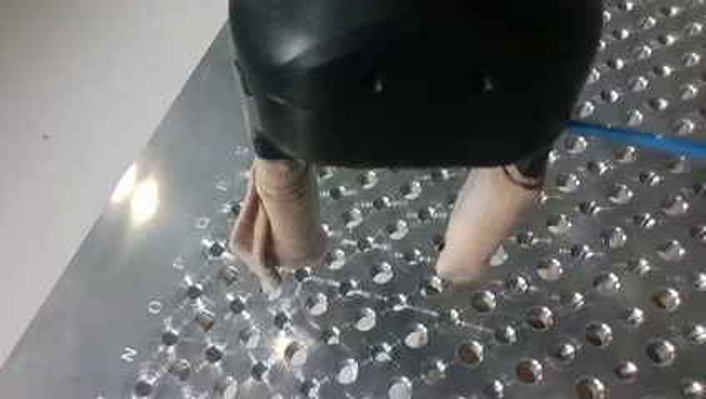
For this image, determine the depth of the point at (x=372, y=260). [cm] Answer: 20.1
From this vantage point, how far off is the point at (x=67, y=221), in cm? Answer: 23.1
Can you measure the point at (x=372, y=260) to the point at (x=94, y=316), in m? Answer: 0.114
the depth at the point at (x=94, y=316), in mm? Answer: 204
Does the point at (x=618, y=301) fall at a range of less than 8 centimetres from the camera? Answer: No.
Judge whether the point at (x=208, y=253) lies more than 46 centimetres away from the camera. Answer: No.
